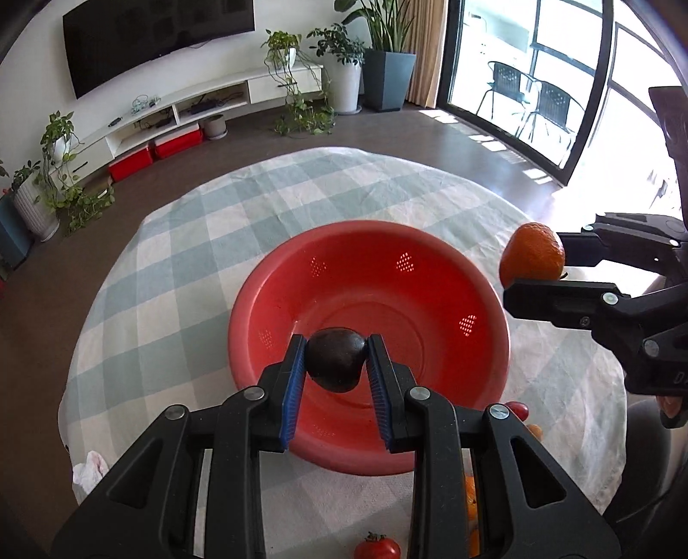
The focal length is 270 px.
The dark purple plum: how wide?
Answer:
0.025 meters
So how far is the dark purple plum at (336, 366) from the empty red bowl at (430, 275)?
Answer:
0.152 meters
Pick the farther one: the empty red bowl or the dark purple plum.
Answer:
The empty red bowl
